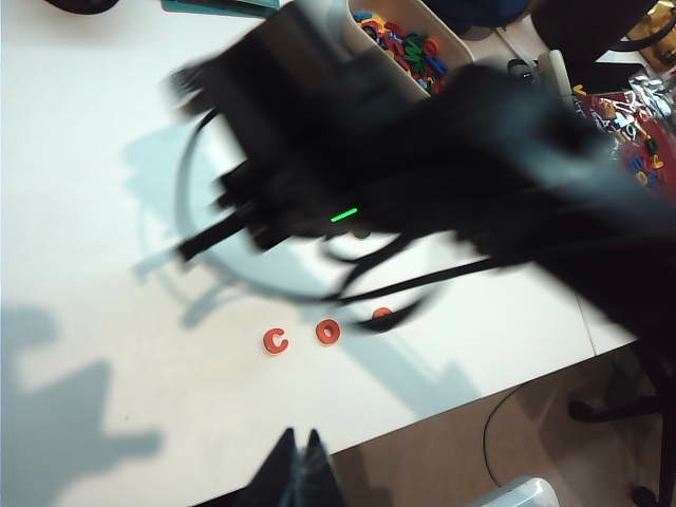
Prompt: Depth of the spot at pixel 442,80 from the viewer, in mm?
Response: It's roughly 621 mm from the lens.

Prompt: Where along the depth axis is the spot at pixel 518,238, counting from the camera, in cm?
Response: That's 16.6 cm.

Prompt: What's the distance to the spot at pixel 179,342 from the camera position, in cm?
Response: Looks like 42.3 cm.

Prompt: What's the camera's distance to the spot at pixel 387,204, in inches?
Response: Looks like 7.2 in.

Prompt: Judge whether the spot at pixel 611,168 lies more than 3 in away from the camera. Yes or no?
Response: Yes

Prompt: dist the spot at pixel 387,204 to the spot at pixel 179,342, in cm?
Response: Around 30.5 cm.

